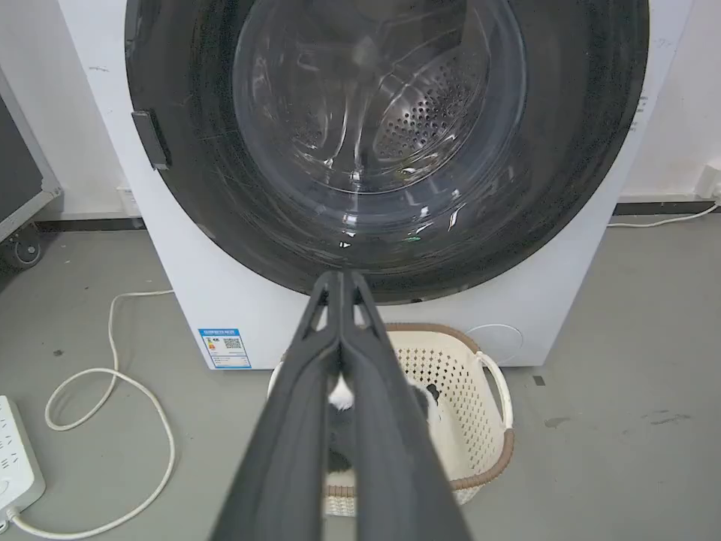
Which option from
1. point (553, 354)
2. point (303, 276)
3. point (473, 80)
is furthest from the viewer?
point (553, 354)

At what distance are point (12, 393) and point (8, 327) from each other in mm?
236

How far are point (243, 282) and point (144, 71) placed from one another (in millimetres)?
294

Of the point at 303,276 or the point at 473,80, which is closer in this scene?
the point at 473,80

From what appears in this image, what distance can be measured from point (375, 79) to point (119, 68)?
0.873 feet

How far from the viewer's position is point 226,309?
22.46 inches

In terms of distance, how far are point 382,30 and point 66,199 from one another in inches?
45.73

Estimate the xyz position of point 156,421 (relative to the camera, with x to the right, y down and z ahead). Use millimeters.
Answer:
(-357, 264, 629)

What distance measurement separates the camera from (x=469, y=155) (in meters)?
0.443

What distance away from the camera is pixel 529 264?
1.677 ft

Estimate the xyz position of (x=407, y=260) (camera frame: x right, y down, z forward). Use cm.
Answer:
(5.7, -1.2, 45.9)

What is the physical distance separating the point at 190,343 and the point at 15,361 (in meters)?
0.390

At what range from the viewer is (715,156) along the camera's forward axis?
3.191ft

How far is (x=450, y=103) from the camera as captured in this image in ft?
1.350

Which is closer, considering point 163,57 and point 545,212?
point 163,57

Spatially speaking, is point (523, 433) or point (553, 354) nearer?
point (523, 433)

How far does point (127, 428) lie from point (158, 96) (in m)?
0.563

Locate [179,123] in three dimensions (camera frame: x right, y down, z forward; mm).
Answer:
(-189, -153, 371)

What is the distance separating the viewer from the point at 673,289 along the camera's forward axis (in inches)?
33.11

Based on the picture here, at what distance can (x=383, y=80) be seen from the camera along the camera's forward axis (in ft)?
1.309

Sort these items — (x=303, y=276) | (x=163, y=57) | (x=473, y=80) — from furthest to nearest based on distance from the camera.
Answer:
(x=303, y=276), (x=473, y=80), (x=163, y=57)

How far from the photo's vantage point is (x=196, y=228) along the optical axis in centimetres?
47.6

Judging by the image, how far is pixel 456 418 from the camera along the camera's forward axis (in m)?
0.581
